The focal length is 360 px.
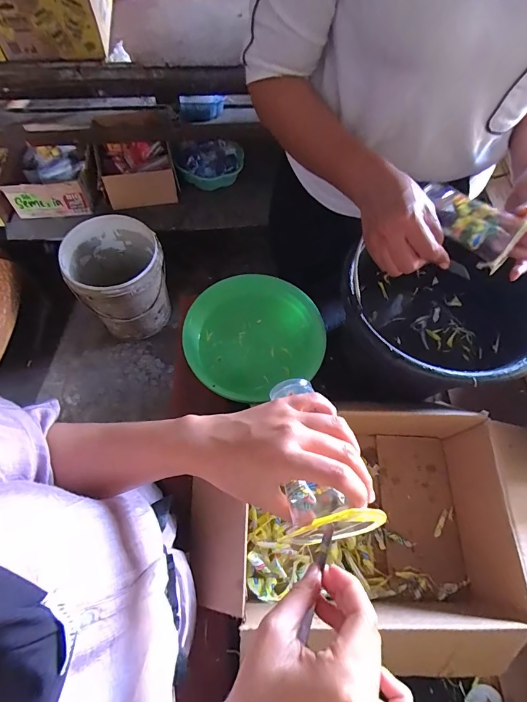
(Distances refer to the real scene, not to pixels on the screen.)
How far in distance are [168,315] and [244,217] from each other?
1.555 ft

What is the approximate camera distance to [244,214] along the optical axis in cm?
134.1

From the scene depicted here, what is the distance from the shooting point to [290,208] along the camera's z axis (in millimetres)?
1326

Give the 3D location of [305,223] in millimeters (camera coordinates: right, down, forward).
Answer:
(160, -483, 1361)

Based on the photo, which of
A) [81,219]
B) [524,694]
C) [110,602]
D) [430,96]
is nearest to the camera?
[110,602]

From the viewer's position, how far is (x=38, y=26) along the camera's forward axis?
845 mm

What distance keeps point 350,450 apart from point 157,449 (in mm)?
145

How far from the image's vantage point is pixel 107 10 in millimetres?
1006

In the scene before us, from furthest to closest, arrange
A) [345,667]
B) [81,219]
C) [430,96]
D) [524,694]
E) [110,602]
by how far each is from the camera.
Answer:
[81,219], [524,694], [430,96], [110,602], [345,667]

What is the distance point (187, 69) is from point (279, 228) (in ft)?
1.975

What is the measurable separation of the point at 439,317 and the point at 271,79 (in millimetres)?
415

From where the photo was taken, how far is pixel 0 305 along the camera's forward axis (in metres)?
1.082

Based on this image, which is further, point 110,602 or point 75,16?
point 75,16

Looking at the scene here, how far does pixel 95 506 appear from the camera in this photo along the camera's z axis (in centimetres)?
26.3

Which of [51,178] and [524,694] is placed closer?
[524,694]

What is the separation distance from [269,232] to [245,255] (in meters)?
0.130

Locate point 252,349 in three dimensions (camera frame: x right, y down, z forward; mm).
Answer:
(-20, -3, 641)

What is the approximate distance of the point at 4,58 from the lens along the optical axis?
882 mm

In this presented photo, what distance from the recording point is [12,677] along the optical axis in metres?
0.161

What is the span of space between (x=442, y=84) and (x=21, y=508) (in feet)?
1.913

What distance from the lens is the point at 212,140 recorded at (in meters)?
1.239

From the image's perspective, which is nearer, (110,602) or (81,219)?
(110,602)

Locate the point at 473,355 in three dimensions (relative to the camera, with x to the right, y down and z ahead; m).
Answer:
(0.316, 0.006, 0.541)
